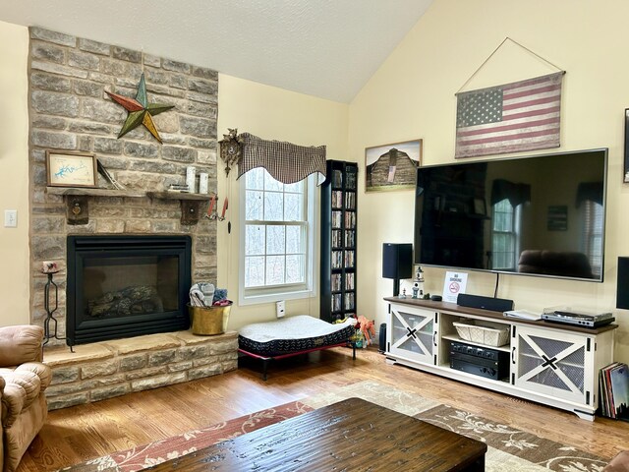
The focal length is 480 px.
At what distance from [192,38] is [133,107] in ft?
2.46

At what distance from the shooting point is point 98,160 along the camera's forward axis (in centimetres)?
365

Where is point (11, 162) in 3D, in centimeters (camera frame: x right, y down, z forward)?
(-211, -51, 332)

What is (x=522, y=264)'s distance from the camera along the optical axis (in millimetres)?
3707

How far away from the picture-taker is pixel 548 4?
3.77 meters

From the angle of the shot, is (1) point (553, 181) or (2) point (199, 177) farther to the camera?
(2) point (199, 177)

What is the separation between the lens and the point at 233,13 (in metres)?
3.84

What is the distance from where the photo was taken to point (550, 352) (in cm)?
332

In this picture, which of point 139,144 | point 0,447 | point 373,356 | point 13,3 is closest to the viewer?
point 0,447

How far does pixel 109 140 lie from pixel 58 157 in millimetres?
410

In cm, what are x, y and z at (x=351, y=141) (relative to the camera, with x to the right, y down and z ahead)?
(42, -107, 539)

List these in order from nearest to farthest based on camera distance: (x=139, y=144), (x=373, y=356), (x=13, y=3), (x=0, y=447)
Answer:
(x=0, y=447) → (x=13, y=3) → (x=139, y=144) → (x=373, y=356)

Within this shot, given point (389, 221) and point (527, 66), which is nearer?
point (527, 66)

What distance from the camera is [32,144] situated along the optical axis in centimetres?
336

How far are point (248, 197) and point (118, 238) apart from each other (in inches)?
52.3

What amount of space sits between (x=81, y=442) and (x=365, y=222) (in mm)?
3420

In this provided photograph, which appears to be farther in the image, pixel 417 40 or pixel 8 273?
pixel 417 40

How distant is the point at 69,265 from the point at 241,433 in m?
1.82

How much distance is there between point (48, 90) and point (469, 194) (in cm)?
334

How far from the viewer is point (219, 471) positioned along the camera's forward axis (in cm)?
169

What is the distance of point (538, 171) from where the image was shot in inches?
142

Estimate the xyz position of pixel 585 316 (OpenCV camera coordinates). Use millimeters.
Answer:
(1820, 538, 3207)

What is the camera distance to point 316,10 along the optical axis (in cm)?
409
